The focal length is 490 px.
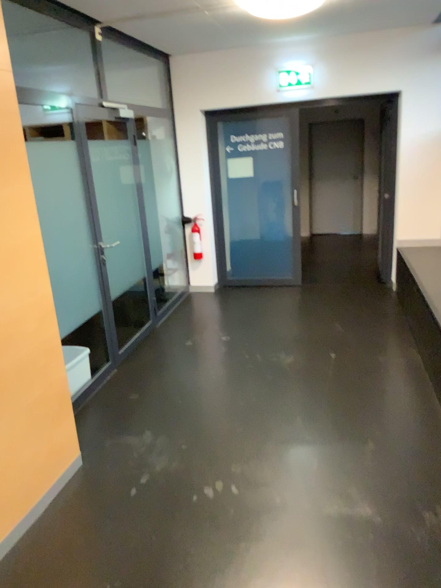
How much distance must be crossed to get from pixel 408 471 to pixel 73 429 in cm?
185

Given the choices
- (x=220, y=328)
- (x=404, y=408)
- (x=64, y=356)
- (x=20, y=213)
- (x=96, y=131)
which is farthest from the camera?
(x=220, y=328)

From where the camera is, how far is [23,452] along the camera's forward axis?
221 centimetres

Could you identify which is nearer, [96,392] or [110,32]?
[96,392]

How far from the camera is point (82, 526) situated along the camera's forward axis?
225cm

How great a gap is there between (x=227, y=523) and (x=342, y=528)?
0.51m

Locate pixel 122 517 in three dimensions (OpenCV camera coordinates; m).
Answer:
(-0.46, 1.08, 2.29)

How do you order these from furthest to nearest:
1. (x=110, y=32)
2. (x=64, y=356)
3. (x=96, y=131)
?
(x=110, y=32)
(x=96, y=131)
(x=64, y=356)

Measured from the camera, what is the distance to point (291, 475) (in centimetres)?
250

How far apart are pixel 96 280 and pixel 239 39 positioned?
8.63ft

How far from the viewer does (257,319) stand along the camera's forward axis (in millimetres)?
4812

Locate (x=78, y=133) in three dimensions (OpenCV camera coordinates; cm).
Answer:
(-100, -109, 344)

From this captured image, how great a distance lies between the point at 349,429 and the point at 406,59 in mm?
3430

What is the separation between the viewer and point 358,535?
2.09 m

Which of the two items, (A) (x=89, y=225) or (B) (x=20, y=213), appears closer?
(B) (x=20, y=213)

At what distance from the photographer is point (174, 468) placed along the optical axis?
2623mm

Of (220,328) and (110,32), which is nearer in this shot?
(110,32)

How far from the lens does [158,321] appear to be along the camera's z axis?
498 cm

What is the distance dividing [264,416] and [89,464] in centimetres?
109

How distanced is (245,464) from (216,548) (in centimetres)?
60

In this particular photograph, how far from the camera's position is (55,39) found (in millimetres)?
3607

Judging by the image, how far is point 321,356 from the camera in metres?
3.88

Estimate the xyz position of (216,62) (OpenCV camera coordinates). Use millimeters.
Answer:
(-37, -2288, 4926)
